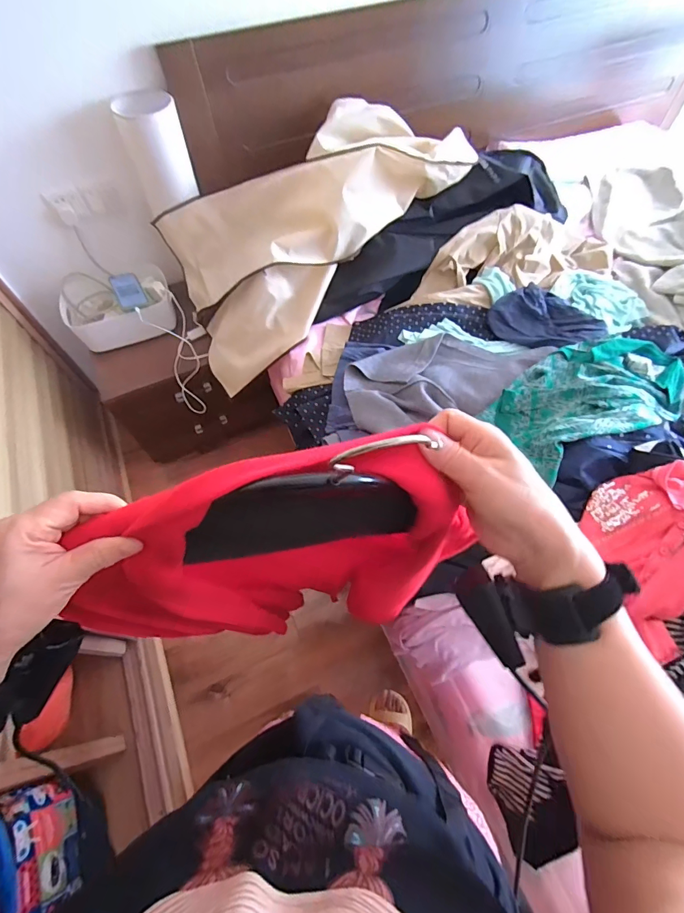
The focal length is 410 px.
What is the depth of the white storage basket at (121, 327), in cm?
122.4
